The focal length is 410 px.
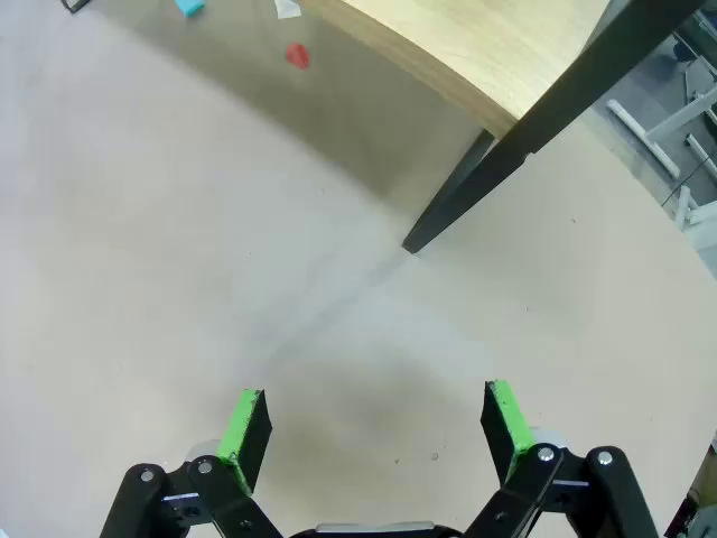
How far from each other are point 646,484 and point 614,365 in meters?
0.13

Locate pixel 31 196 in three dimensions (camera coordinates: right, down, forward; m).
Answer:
(-0.257, -0.063, 0.238)

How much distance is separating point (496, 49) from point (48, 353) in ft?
1.04

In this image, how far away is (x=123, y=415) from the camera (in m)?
0.23

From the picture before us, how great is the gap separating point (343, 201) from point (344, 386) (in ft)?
0.40

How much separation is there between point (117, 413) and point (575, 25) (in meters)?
0.33

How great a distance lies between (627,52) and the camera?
0.209ft

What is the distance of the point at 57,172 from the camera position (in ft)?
0.80

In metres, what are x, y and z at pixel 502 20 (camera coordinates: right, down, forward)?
(0.051, -0.091, 0.118)

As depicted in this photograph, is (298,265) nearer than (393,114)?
Yes

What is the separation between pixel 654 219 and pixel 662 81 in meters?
2.02

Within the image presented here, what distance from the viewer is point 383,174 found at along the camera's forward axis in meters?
0.28

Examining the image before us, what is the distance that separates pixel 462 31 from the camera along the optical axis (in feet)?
0.37

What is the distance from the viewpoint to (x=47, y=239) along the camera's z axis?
0.776 feet

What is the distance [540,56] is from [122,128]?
0.927ft

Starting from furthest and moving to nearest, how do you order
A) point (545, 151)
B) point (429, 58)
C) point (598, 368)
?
1. point (545, 151)
2. point (598, 368)
3. point (429, 58)

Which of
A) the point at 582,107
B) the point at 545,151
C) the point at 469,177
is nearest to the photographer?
the point at 582,107

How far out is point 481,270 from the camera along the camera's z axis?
0.28m

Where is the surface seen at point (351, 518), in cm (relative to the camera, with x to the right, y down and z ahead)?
(-0.6, 16.1, 23.8)

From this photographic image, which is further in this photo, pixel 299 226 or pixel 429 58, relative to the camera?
pixel 299 226

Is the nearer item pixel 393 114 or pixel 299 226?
pixel 299 226

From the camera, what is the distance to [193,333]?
0.799 ft

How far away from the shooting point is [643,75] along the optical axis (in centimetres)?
147.2
